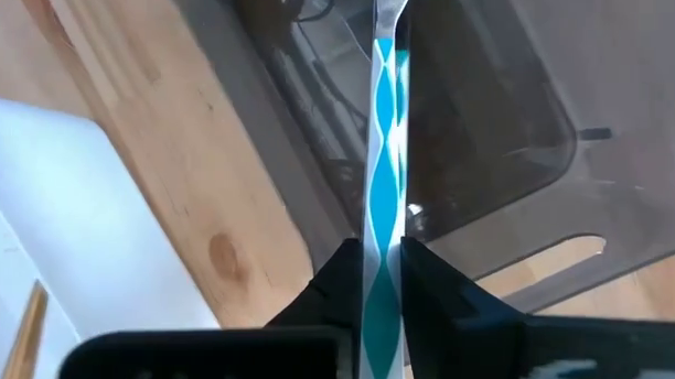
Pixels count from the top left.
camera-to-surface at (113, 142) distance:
21 centimetres
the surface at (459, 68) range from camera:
18 centimetres
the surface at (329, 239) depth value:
20 centimetres
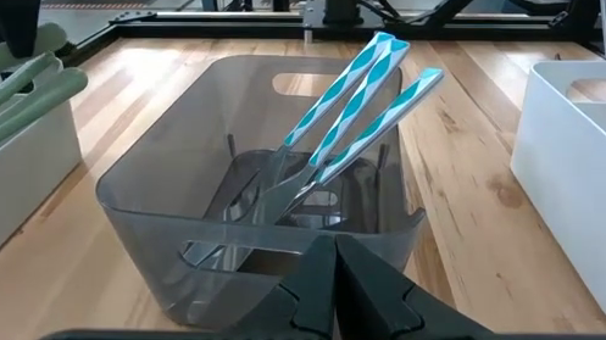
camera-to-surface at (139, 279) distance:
23 centimetres
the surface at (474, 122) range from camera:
39 centimetres
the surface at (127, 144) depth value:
36 centimetres
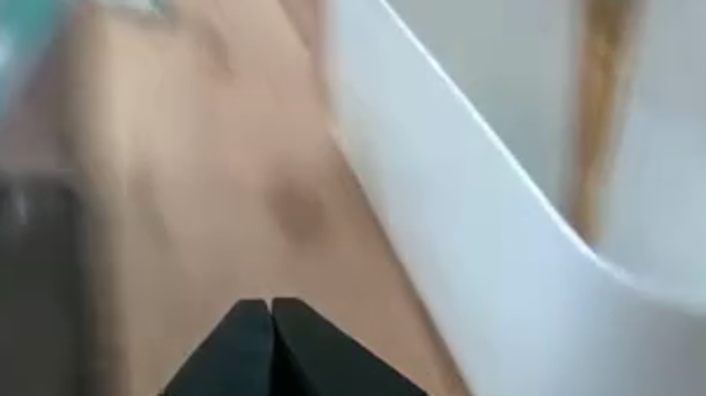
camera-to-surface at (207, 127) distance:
30 centimetres
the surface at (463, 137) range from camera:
19 centimetres
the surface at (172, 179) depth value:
28 centimetres
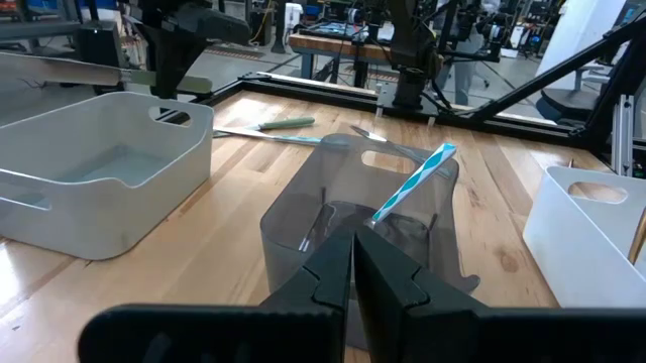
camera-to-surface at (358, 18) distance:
154 centimetres
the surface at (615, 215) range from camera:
35 centimetres
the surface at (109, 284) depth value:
25 centimetres
